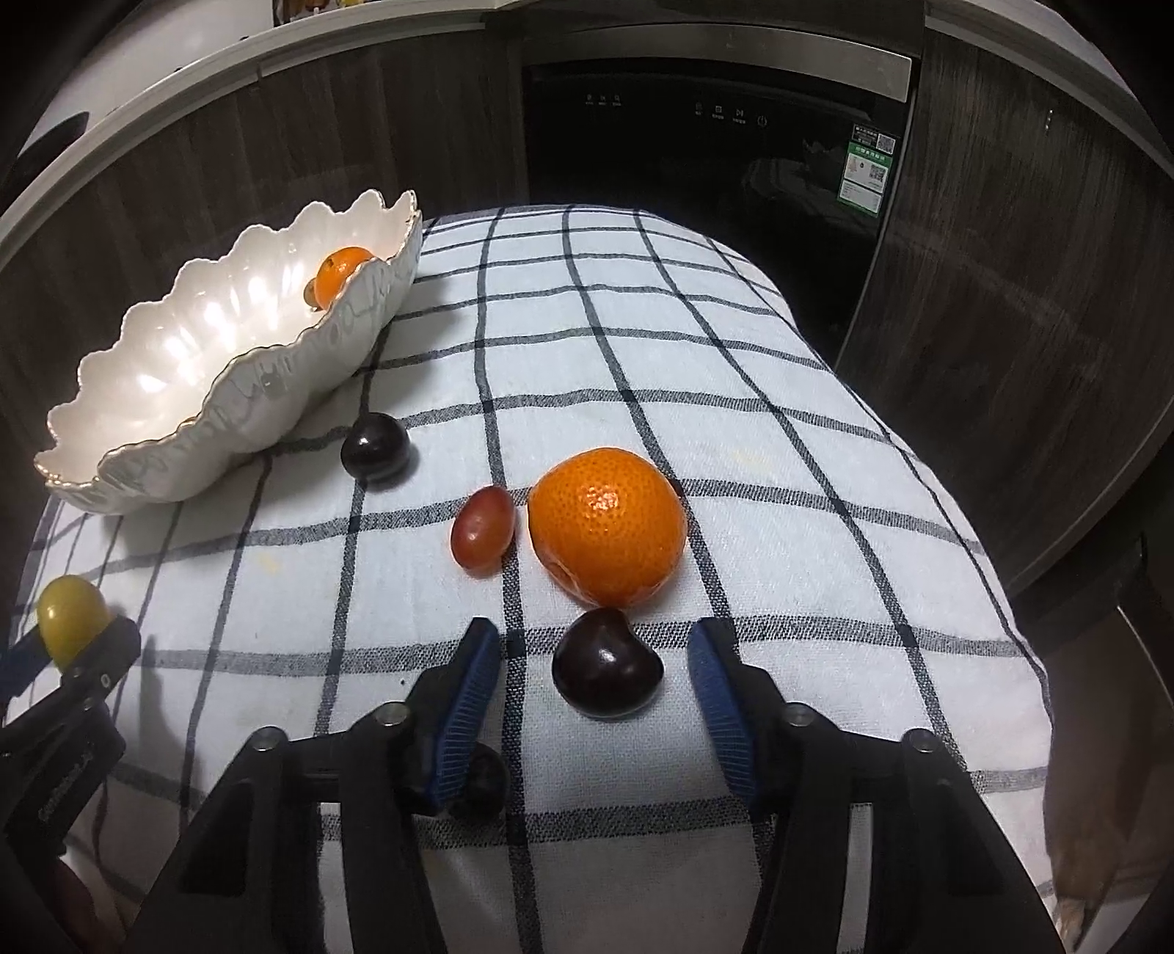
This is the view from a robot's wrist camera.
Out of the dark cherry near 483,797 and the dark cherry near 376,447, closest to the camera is the dark cherry near 483,797.
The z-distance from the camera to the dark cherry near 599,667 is 10 cm.
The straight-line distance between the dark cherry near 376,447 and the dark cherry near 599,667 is 11 cm.
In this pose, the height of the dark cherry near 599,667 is 2 cm.
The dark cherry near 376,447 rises 2 cm from the table.
